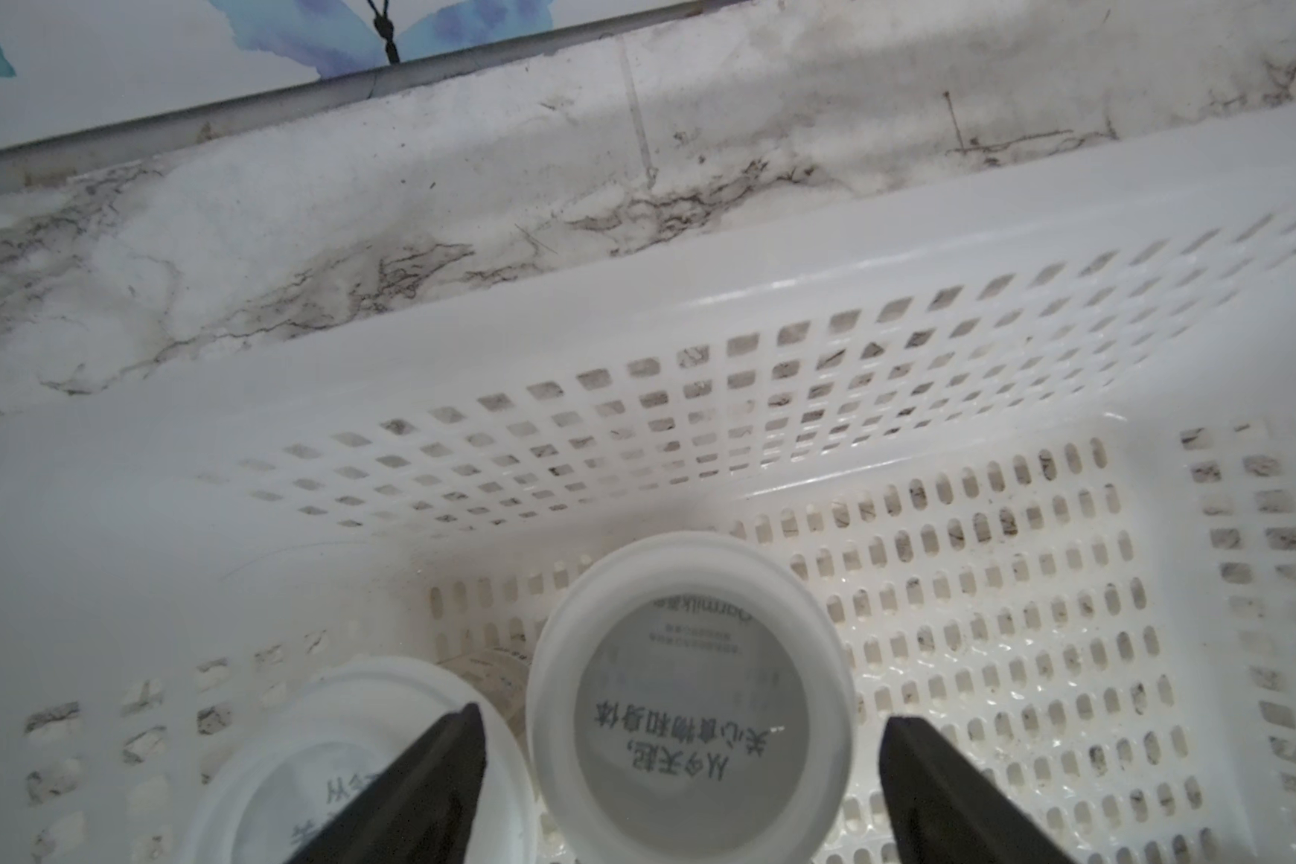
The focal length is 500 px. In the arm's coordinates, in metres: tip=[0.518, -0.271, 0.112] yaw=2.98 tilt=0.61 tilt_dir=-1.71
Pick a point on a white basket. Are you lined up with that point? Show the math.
White basket: at (730, 309)
Where the gripper would land if lowered straight down: (683, 641)
Error right in the picture ≈ 0.009 m
Error up in the picture ≈ 0.073 m
Picture right, in the arm's axes = (cos(yaw), sin(yaw)) = (cos(2.98), sin(2.98)) = (-0.987, 0.161)
Picture up, in the arm's axes = (-sin(yaw), cos(yaw)) = (-0.161, -0.987)
Move = error right × picture right + error up × picture up = 0.009 × (-0.987, 0.161) + 0.073 × (-0.161, -0.987) = (-0.021, -0.071) m
Target = tip + move = (0.518, -0.271) + (-0.021, -0.071) = (0.497, -0.342) m
Distance to move = √((-0.021)² + (-0.071)²) = 0.074 m
Lined up (within 0.02 m)? 0.074 ≥ 0.02, so no
